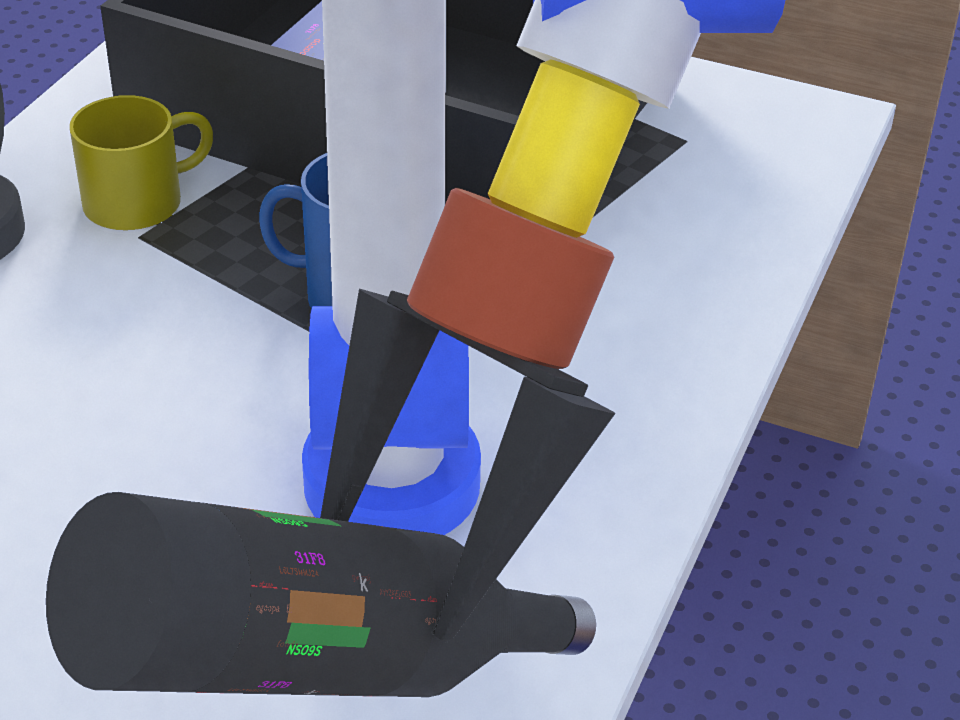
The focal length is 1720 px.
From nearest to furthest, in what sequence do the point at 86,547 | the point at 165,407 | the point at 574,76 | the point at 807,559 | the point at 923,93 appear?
the point at 86,547
the point at 574,76
the point at 165,407
the point at 923,93
the point at 807,559

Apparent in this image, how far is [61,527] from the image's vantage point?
1.150 m

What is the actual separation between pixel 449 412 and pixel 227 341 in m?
0.281

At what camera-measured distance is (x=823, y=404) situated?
85.71 inches

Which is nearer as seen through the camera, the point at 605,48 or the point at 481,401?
the point at 605,48

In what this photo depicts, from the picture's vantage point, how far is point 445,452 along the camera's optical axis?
3.810 feet

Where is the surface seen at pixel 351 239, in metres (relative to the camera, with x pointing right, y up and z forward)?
(-0.078, 0.073, 1.036)

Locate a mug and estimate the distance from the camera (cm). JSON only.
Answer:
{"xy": [132, 172], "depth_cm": 136.3}

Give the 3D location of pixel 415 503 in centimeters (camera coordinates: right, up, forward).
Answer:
(-4.2, -9.4, 112.4)

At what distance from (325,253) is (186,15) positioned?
382mm

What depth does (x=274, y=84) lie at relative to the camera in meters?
1.398

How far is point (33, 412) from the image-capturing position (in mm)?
1234

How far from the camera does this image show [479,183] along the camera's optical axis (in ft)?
4.467

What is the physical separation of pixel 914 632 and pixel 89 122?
3.665 ft

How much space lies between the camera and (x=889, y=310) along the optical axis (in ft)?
6.720

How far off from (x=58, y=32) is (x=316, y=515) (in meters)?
2.002

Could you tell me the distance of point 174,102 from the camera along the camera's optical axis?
1.462 meters

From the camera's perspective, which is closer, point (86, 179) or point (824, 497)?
point (86, 179)
